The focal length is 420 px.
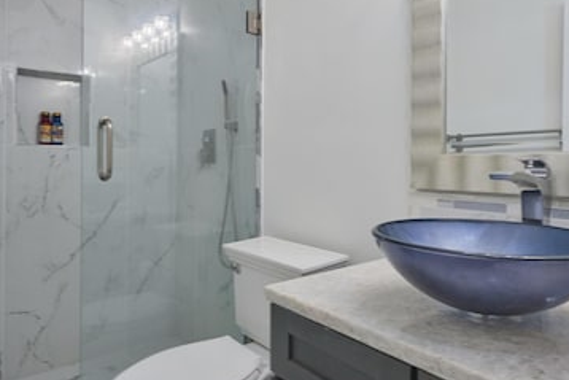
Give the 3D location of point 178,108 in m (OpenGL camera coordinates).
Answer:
(-0.52, 0.41, -2.05)

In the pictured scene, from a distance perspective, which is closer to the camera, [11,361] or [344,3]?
[344,3]

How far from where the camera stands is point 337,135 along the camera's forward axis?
5.15 feet

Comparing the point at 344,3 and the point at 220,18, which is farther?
the point at 220,18

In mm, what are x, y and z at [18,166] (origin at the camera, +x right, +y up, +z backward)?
(-1379, 134, -2189)

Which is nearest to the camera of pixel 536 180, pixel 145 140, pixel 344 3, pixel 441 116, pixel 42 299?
pixel 536 180

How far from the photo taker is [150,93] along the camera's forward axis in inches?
76.7

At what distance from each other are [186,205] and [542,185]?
1576 mm

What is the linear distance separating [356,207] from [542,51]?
2.44 ft

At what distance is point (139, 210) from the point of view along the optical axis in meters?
1.96

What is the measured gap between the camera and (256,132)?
1999mm

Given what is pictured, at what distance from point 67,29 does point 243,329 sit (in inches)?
73.7

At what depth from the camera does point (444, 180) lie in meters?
1.19

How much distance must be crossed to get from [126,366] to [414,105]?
1.59 meters

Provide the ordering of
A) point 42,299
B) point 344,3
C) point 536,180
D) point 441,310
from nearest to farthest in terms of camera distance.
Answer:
point 441,310 < point 536,180 < point 344,3 < point 42,299

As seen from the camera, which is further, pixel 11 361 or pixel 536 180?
pixel 11 361

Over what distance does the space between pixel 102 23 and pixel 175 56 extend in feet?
1.15

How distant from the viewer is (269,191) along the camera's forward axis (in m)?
1.95

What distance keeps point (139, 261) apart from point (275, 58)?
3.68 feet

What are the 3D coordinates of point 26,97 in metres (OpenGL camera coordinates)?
(-1.38, 0.50, -2.22)

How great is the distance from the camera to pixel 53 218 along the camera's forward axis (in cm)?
231

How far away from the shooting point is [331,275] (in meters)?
1.04

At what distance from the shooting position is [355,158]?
4.93ft
